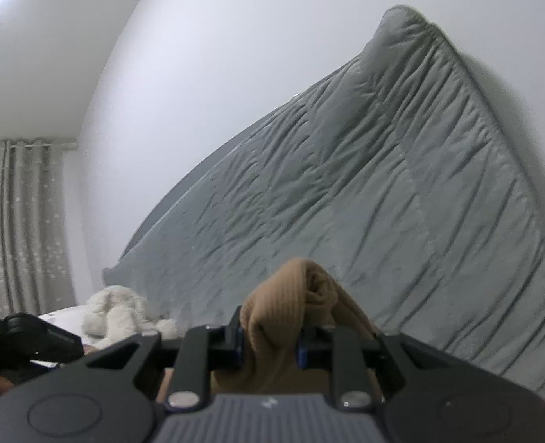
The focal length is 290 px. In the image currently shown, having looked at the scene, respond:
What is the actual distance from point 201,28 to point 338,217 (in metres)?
1.289

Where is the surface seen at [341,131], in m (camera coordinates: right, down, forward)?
(0.095, -0.126, 0.384)

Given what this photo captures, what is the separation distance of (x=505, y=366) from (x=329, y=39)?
0.847 metres

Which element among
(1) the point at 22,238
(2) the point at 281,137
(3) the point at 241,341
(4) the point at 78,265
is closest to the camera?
(3) the point at 241,341

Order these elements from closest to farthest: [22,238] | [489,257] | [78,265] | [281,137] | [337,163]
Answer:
1. [489,257]
2. [337,163]
3. [281,137]
4. [22,238]
5. [78,265]

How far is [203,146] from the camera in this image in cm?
106.7

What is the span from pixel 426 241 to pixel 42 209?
281.1 centimetres

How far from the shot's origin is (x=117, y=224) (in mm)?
1647

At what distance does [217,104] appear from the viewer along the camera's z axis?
3.362 ft

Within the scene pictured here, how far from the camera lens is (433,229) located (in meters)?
0.292

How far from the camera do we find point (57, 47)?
163.2 cm

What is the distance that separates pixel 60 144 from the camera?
2.294 metres

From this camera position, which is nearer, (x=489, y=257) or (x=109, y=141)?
(x=489, y=257)

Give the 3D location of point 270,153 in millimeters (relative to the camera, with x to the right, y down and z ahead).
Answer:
(-3, -116, 484)

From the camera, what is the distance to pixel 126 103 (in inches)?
65.72

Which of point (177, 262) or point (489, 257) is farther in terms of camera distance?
point (177, 262)

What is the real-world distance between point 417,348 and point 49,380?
0.337 feet

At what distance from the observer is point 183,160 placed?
1.153 m

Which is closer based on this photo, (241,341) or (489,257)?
(241,341)

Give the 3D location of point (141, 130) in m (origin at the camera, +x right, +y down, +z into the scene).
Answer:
(-0.725, -0.520, 1.459)

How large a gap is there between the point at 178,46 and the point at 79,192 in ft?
5.973

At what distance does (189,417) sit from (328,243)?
35.7 cm

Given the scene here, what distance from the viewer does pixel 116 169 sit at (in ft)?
5.602
